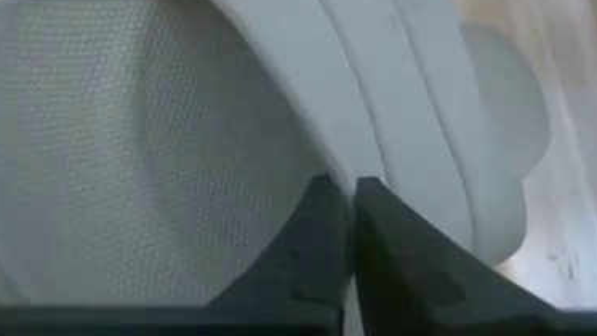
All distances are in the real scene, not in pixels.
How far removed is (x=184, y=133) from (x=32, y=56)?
0.121ft

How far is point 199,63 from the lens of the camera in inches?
4.85

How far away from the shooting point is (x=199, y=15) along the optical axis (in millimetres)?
120

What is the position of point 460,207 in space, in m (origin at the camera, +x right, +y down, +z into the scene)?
(0.040, 0.009, 0.129)

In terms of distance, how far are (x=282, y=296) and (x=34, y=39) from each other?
8.1 centimetres

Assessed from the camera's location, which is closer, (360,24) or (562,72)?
(360,24)

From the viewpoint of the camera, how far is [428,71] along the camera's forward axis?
0.429ft

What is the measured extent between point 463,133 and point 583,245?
20.4 cm

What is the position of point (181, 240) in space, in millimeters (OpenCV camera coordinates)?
(-27, 17, 124)

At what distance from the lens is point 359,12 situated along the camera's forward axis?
0.404 ft

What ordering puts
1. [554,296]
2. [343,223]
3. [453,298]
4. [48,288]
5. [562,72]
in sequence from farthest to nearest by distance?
[562,72] > [554,296] > [48,288] > [343,223] > [453,298]

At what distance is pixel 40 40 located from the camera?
10.7 cm

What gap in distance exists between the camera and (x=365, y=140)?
11.5 centimetres

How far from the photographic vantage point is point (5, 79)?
0.103 meters

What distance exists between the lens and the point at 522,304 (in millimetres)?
61

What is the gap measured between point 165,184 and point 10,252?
3.5 cm

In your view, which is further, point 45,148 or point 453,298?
point 45,148

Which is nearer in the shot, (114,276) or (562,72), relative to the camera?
(114,276)

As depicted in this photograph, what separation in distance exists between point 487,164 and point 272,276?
88mm

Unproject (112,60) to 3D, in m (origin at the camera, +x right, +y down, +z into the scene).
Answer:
(-0.043, -0.025, 0.118)

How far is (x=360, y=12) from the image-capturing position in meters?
0.123

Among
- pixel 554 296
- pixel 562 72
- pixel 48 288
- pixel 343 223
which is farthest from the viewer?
pixel 562 72

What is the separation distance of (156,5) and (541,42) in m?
0.295
